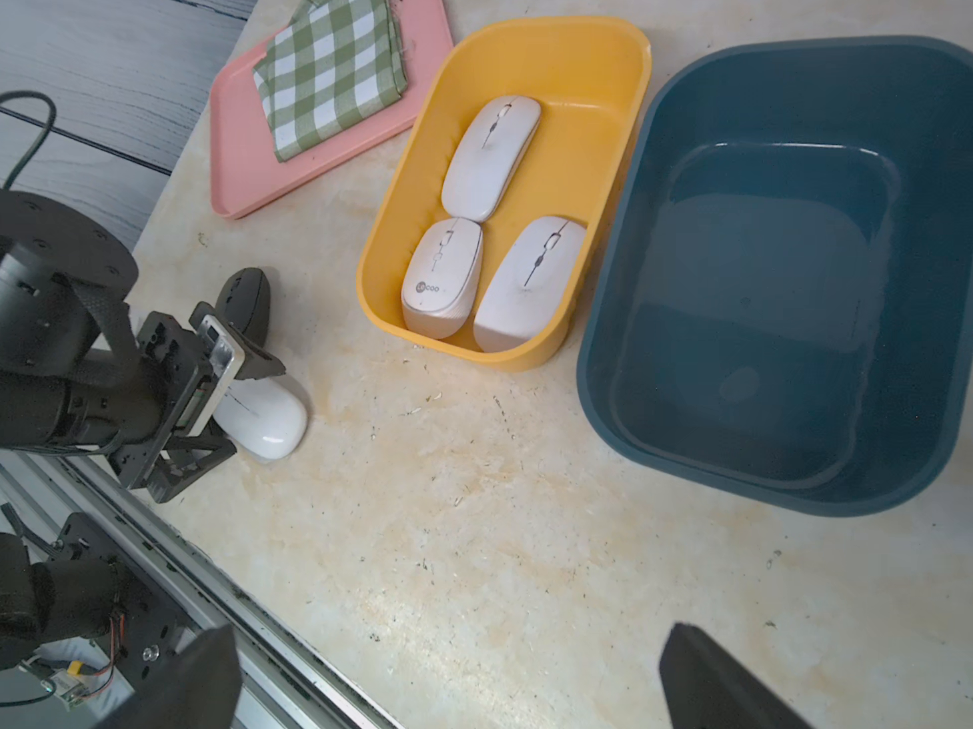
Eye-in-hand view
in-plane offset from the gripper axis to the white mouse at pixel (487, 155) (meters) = 0.023 right, 0.076 up
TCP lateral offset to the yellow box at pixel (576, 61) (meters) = 0.089 right
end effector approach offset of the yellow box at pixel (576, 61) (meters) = 0.342
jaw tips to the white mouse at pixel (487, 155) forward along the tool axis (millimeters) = 327
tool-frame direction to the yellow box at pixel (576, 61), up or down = up
